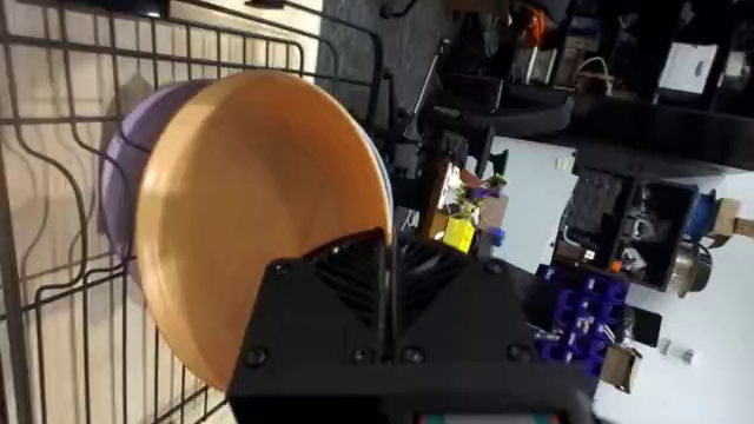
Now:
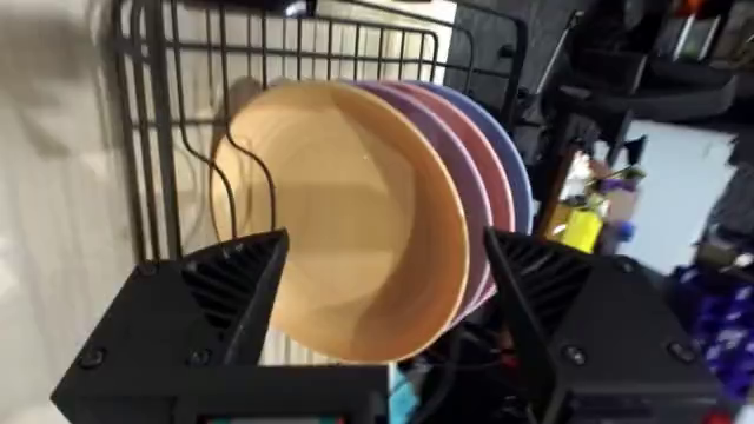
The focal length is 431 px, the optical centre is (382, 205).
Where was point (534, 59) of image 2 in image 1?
[410, 81]
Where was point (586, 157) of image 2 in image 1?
[456, 168]
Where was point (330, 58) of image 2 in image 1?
[190, 62]
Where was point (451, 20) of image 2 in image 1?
[316, 32]
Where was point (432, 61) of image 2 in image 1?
[300, 71]
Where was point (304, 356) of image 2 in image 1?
[178, 374]
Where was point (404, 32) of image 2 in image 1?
[268, 41]
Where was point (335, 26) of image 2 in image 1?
[193, 31]
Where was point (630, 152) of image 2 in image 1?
[495, 165]
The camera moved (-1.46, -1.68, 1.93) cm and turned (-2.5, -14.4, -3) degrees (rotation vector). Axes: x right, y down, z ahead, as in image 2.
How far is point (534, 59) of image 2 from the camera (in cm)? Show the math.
Match in image 1: (410, 81)
Lens distortion: small
With the camera's turn undone = (410, 81) rotated by (2.5, 14.4, 3) degrees = (532, 58)
Disparity in x = 532 − 534 = -2 px, too small to triangulate
Depth ≈ 268.4 cm
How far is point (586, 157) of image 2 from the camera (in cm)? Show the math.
Match in image 1: (456, 168)
Lens distortion: small
With the camera's turn undone = (456, 168) rotated by (2.5, 14.4, 3) degrees = (578, 152)
Disparity in x = 578 − 586 = -8 px, too small to triangulate
Depth ≈ 133.4 cm
